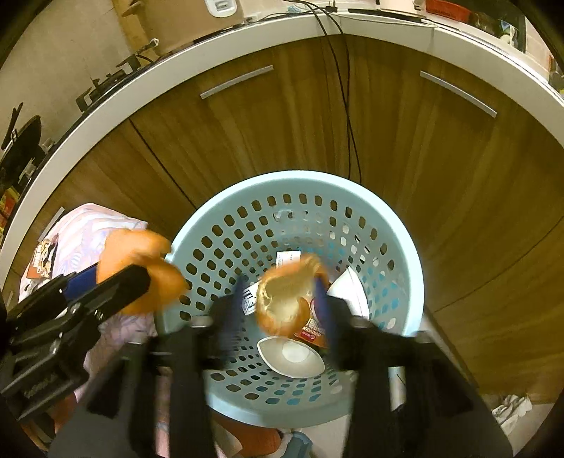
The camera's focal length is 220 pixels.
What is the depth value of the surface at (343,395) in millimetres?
Around 132 mm.
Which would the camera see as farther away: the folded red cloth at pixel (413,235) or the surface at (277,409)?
Not in view.
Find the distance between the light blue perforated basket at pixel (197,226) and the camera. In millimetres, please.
Around 252 mm.
